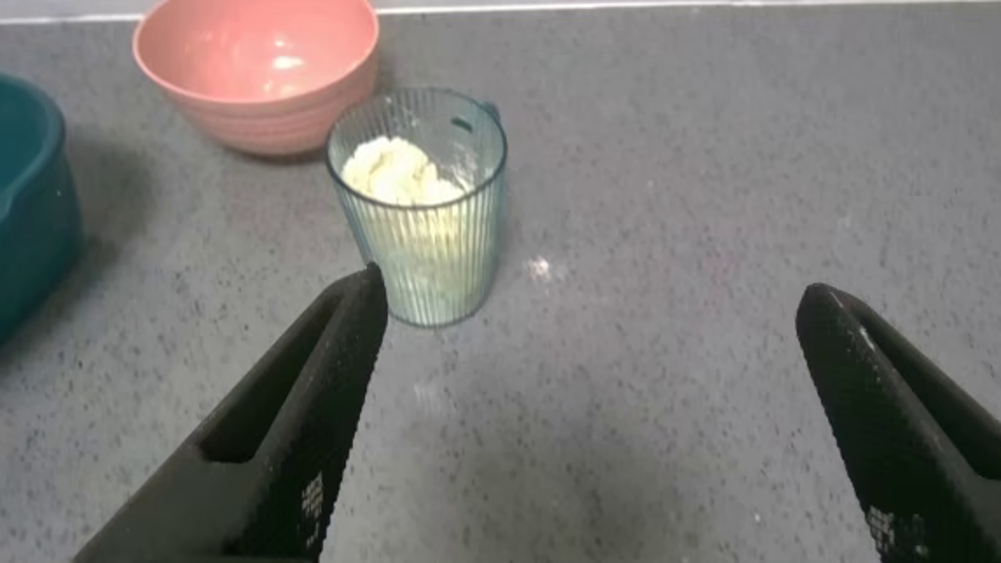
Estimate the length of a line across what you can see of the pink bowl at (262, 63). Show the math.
True size: about 13.7 cm
Opposite edges: (151, 77), (374, 77)
Size in the image = 374 - 151 = 223 px
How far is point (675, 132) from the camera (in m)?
0.454
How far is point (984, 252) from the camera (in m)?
0.409
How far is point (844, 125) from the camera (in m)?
0.478
